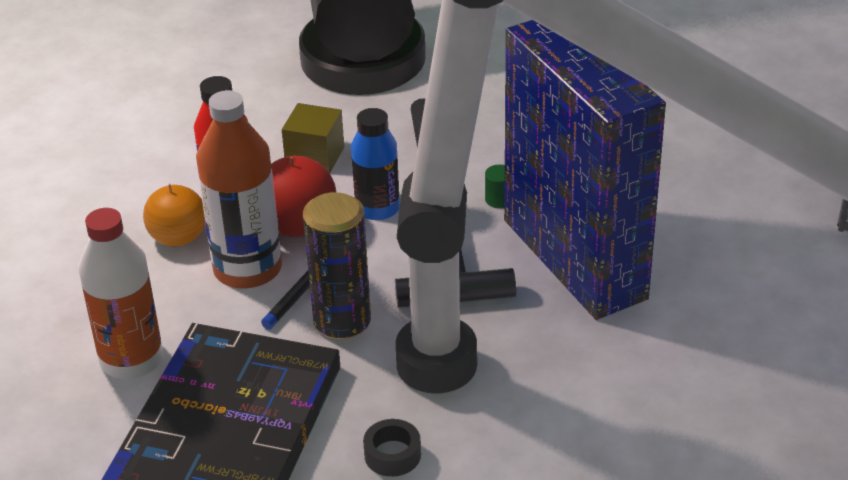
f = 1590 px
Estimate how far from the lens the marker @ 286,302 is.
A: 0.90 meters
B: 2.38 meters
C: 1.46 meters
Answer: C
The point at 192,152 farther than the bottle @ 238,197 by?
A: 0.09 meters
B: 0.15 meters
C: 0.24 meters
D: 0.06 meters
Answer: C
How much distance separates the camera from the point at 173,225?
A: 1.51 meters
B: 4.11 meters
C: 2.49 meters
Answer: A
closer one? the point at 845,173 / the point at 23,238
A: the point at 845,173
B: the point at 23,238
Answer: A
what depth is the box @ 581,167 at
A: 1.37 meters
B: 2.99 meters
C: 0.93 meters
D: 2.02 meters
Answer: A
